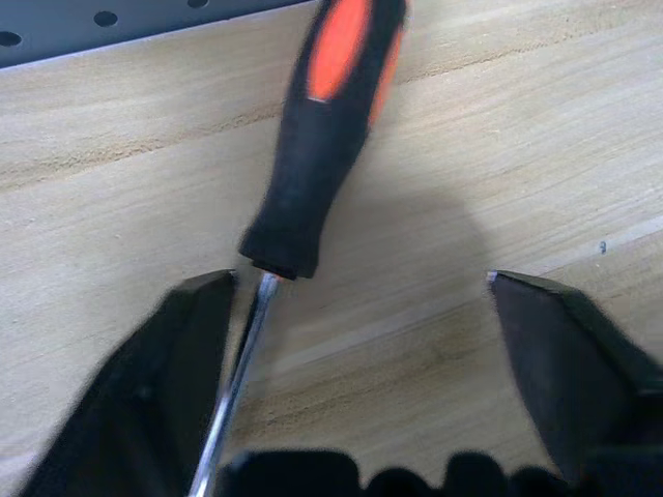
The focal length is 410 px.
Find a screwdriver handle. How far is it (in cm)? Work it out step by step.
Location: (346, 64)
Edges: (282, 118), (362, 144)
Apparent span = √((362 - 282)² + (144 - 118)²) = 84 px
Actual span ≈ 2.1 cm
Depth = focal length · actual span / apparent span = 410 · 2.1 / 84 = 10.2 cm
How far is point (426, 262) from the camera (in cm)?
11.7
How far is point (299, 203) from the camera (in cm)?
9.7
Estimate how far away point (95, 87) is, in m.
0.117
